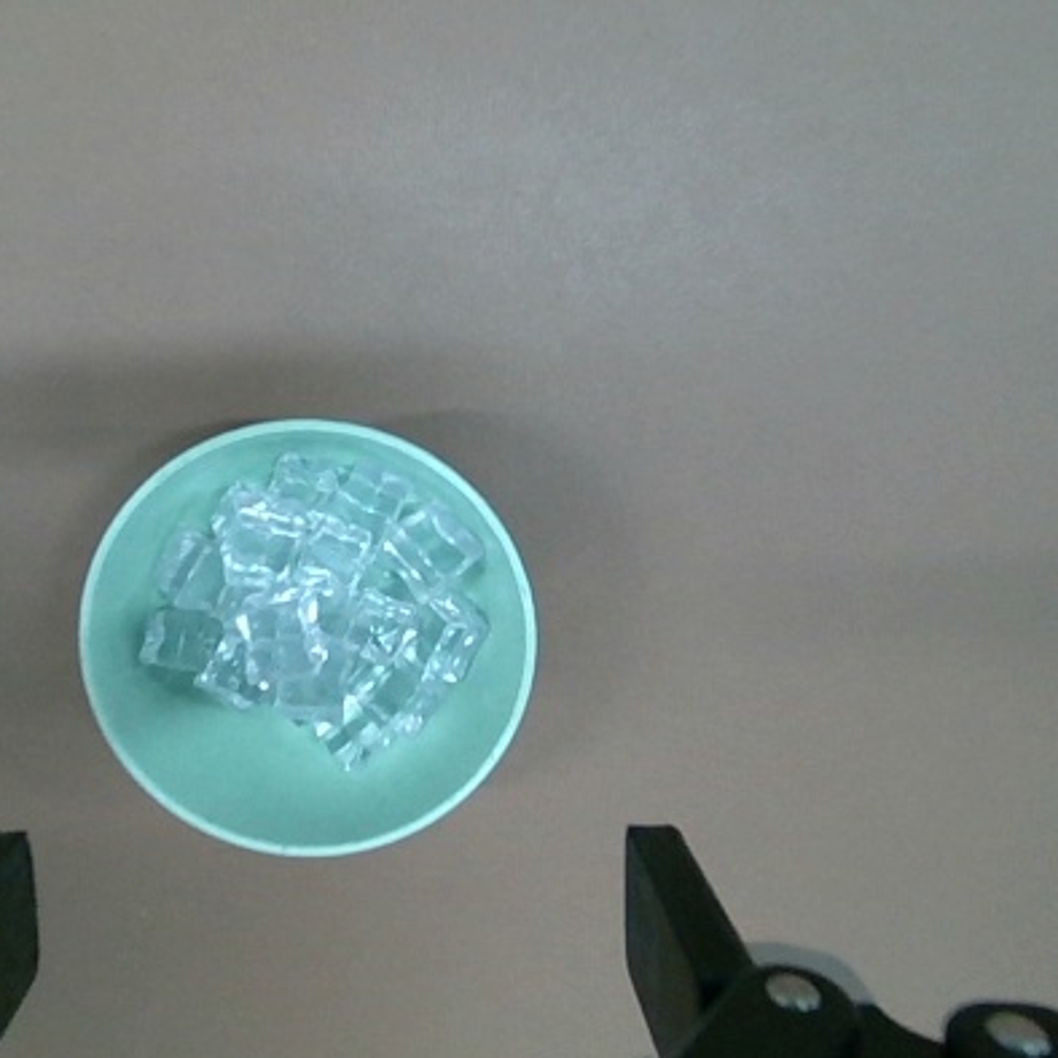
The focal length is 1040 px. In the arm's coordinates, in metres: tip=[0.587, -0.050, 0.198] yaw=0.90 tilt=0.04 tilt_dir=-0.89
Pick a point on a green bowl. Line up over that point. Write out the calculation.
Green bowl: pixel (245, 777)
Going straight down, the gripper lands at: (362, 583)
Gap right in the image ≈ -0.039 m
Gap up in the image ≈ -0.062 m
Image right, in the arm's axes = (cos(yaw), sin(yaw)) = (cos(0.90), sin(0.90)) = (0.622, 0.783)
Image up, in the arm's axes = (-sin(yaw), cos(yaw)) = (-0.783, 0.622)
Move = gap right × image right + gap up × image up = -0.039 × (0.622, 0.783) + (-0.062) × (-0.783, 0.622) = (0.024, -0.069) m
New position = tip + move = (0.587, -0.050) + (0.024, -0.069) = (0.611, -0.119) m
Length of the move = √(0.024² + (-0.069)²) = 0.073 m
Lined up already (within 0.02 m)? 0.073 ≥ 0.02, so no
